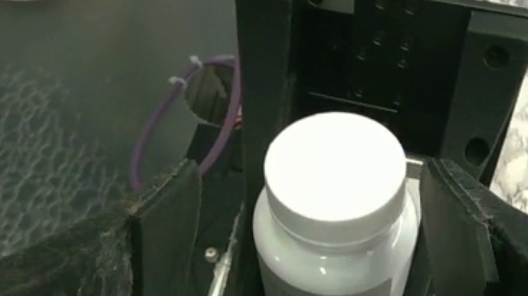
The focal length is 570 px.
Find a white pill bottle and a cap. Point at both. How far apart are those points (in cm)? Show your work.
White pill bottle: at (335, 213), depth ~ 14.2 cm
Cap: at (335, 168), depth ~ 15.3 cm
Offset across the image ~ 1.0 cm
Depth offset = 15.3 - 14.2 = 1.1 cm
Total distance = sqrt(offset across the image**2 + depth offset**2) = sqrt(1.0**2 + 1.1**2) = 1.5 cm
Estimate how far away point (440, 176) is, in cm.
12.6
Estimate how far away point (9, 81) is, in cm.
57.2
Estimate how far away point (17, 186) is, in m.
0.497
